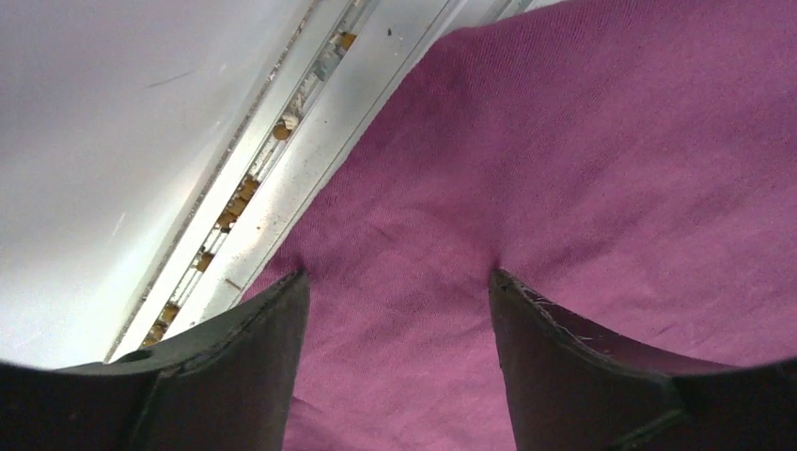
[request] Should the hand be moved left or right to match up with the cloth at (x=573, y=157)?
[reply] Right.
[request] Robot, how far forward along the approach axis is the cloth from your fingertips? Measure in m.
[reply] 0.016 m.
